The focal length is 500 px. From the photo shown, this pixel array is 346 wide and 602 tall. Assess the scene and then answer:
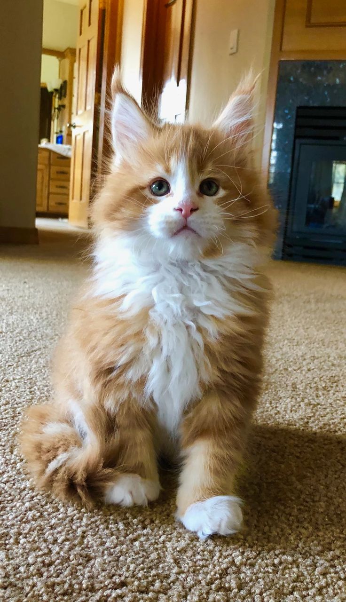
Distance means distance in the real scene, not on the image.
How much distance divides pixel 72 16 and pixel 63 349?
25.2 ft

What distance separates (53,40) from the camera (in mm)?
7391

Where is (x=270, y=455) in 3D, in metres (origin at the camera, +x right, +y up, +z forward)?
(0.16, -0.26, 0.82)

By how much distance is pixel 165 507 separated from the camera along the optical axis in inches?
25.7

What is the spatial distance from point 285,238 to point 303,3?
4.73ft

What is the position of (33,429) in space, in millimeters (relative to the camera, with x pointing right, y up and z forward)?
(-210, -192, 743)

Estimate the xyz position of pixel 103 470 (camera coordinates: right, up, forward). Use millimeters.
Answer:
(-91, -222, 648)

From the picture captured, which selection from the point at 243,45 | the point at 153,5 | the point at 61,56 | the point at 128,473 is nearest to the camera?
the point at 128,473

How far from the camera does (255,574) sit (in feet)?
1.75

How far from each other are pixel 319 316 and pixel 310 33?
2147 millimetres

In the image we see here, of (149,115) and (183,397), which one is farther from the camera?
(149,115)

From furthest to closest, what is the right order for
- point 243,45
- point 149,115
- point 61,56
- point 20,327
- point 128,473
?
point 61,56, point 243,45, point 20,327, point 149,115, point 128,473

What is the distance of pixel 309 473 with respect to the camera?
0.77 metres

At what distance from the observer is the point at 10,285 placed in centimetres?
198

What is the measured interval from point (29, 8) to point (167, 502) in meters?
3.16

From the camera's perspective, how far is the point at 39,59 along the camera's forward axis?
3055 mm

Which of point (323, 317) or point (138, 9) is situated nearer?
point (323, 317)

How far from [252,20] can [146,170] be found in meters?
2.88

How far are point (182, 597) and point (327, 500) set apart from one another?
29 cm

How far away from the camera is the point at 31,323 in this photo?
4.88 feet

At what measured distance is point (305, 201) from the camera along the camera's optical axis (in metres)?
3.36

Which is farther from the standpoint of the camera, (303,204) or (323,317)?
(303,204)

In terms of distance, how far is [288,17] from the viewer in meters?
3.04
